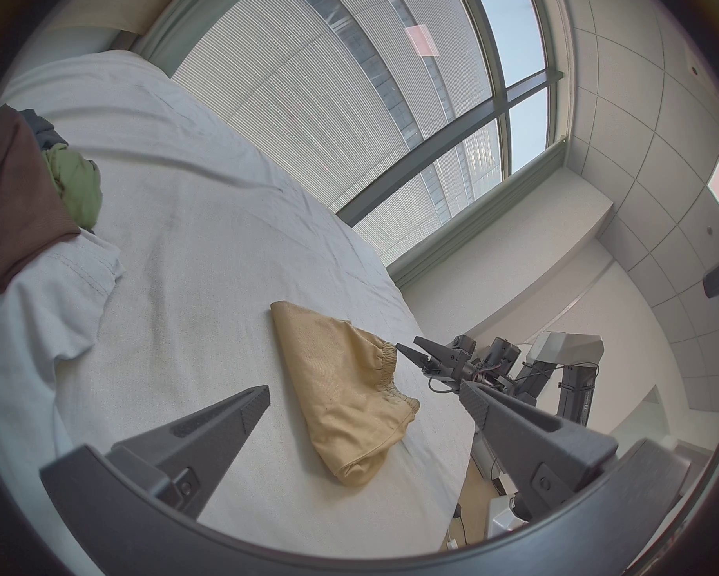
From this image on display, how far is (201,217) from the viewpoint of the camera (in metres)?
0.275

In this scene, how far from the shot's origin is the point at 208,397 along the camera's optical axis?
0.509ft

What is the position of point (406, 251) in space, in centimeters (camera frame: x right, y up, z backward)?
(46.4, 35.6, -195.1)

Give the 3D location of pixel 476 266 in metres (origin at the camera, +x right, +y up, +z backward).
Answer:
(1.203, 0.223, -1.916)

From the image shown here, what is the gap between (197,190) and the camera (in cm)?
29.4

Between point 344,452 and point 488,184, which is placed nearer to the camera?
point 344,452

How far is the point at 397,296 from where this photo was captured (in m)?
1.243

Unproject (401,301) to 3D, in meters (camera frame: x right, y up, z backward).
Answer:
(0.261, -0.084, -1.264)

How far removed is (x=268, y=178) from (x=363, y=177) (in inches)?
34.08

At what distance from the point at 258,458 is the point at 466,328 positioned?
2057mm

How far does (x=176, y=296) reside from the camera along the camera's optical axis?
0.183 meters

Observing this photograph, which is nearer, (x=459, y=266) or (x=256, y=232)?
(x=256, y=232)

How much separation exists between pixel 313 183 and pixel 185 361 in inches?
50.57

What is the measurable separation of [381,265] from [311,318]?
3.893 feet

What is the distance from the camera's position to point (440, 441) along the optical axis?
1.545ft

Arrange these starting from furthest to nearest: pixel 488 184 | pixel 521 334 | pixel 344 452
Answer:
pixel 521 334 → pixel 488 184 → pixel 344 452

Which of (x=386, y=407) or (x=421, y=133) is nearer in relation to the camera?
(x=386, y=407)

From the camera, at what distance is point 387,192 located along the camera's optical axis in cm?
135.5

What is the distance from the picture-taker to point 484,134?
1.261 metres

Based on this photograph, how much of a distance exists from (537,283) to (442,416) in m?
2.031

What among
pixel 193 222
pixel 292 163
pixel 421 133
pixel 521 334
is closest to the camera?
pixel 193 222

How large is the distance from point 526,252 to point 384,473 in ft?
7.520

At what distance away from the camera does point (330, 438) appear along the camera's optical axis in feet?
0.635
